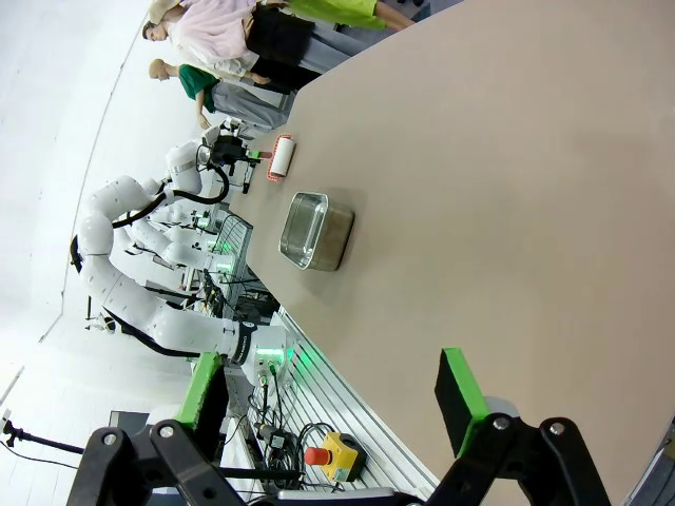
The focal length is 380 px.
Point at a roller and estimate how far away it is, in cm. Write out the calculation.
Position in the image: (285, 147)
Edges: (274, 181), (288, 135)
Size in the image = sqrt((288 - 274)^2 + (181 - 135)^2) = 48 px
Physical size: about 13.6 cm
Distance = focal length * physical size / size in the image = 380 * 13.6 / 48 = 107.7 cm
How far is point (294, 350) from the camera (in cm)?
105.1
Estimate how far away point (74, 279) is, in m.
4.15
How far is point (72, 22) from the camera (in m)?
2.85
